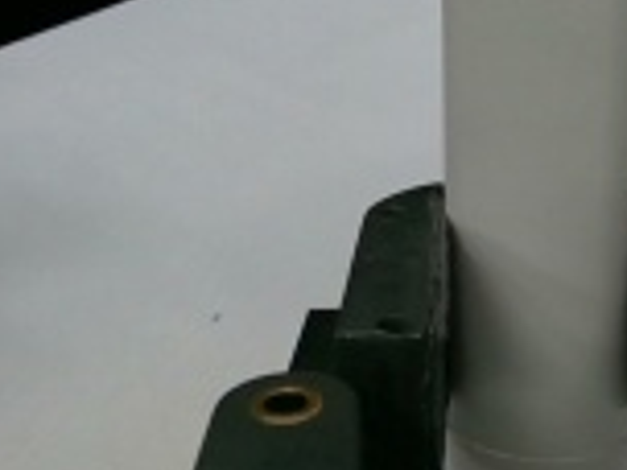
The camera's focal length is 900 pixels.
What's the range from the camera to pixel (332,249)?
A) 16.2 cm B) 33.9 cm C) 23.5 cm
B) 33.9 cm

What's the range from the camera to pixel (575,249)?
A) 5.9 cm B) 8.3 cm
B) 8.3 cm

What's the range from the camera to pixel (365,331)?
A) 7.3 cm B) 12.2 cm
A) 7.3 cm

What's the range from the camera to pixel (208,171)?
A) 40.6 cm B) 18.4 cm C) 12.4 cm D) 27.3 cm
A) 40.6 cm

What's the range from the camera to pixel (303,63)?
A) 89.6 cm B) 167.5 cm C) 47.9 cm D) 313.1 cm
C) 47.9 cm

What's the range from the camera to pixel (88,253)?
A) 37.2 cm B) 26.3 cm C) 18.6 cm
A) 37.2 cm

